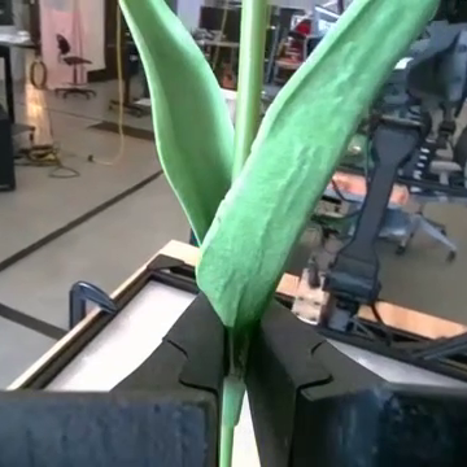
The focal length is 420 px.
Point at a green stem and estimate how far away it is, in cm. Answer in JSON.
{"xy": [248, 82], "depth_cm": 8.6}
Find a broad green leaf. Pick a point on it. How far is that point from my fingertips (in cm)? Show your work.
Where the fingertips would meet: at (233, 310), depth ≈ 11.0 cm
Broad green leaf: at (190, 112), depth ≈ 9.7 cm
Forward = object depth − fingertip depth = 9.7 − 11.0 = -1.3 cm
Right of the fingertips ≈ -1.1 cm
Down from the fingertips ≈ -4.8 cm
Distance = √(forward² + right² + down²) = √((-1.3)² + (-1.1)² + (-4.8)²) = 5.1 cm
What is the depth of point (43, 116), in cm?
464.1
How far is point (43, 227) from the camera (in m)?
2.868
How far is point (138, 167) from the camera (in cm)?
411.0
